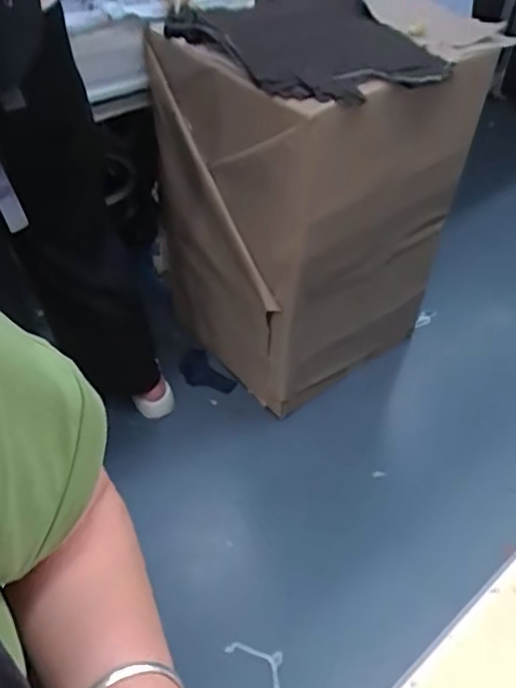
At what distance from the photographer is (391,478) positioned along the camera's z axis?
1.32 metres

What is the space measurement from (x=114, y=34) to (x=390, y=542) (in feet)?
3.53

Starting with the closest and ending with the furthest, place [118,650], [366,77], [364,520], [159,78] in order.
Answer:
[118,650]
[366,77]
[159,78]
[364,520]

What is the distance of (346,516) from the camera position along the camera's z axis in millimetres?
1262

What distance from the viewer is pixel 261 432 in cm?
136.5

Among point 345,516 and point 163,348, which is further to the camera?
point 163,348

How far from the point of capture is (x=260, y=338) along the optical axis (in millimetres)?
1230

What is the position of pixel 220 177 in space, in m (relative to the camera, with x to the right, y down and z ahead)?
(-0.066, -0.296, 1.062)

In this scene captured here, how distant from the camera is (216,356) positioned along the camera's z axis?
1.43 m

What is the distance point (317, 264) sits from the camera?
45.83 inches

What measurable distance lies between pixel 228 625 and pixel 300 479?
0.34 metres

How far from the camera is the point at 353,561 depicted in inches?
47.54

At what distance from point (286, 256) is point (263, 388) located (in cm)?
35.4

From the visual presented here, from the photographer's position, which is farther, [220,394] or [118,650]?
[220,394]

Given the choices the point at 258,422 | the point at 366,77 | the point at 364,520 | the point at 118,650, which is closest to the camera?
the point at 118,650

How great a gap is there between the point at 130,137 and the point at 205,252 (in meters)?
0.30

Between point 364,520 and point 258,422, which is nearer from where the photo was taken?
point 364,520

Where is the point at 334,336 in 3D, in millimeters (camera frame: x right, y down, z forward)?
(172, -17, 1327)

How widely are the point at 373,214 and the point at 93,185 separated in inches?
21.04

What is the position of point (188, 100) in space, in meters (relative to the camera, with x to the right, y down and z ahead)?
(-0.116, -0.408, 1.009)

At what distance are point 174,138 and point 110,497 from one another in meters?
0.87

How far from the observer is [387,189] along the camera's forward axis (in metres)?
1.11

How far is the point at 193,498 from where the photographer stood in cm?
130.0
